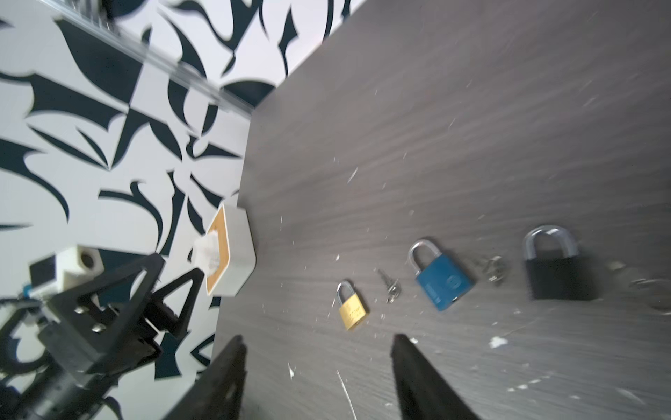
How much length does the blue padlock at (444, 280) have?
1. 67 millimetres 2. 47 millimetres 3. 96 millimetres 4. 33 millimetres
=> 1
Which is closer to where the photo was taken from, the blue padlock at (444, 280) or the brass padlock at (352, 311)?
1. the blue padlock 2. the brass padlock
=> 1
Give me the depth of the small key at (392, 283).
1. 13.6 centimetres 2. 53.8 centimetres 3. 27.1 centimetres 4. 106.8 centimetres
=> 3
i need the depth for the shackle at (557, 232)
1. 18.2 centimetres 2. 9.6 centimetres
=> 1
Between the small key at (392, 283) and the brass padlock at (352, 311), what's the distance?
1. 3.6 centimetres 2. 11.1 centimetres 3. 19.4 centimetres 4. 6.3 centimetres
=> 4
